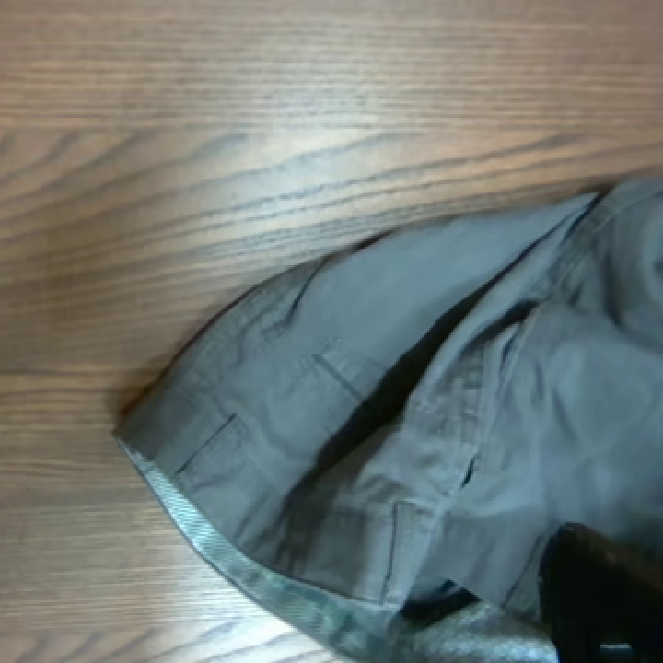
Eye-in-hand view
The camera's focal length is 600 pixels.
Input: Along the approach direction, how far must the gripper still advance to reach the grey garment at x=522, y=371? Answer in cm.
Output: 20.6 centimetres more.
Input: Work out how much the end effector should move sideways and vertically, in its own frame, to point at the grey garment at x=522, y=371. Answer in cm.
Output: Go 13.8 centimetres right and 8.6 centimetres down.
